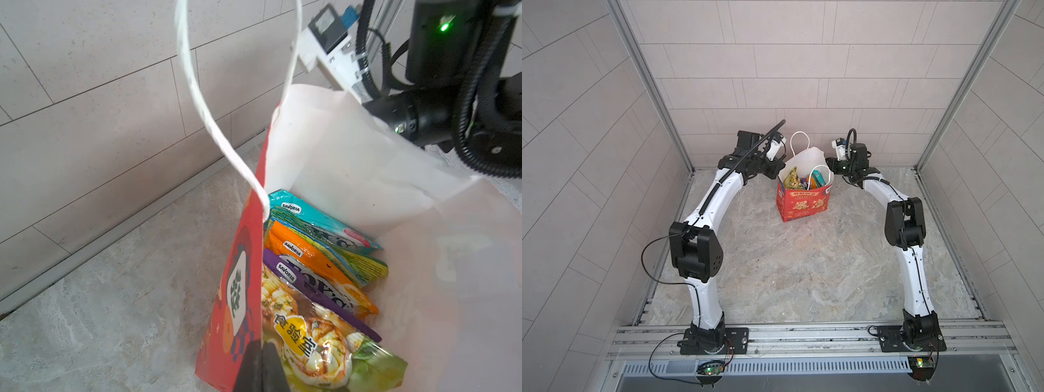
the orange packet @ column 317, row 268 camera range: 0.271 m.
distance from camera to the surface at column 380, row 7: 0.627 m.
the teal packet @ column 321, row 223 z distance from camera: 0.311 m.
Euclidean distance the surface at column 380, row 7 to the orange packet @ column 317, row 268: 0.667 m.
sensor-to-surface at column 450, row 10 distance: 0.196 m.
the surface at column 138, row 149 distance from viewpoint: 0.364 m.
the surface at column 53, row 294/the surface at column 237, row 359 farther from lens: The surface at column 53, row 294.
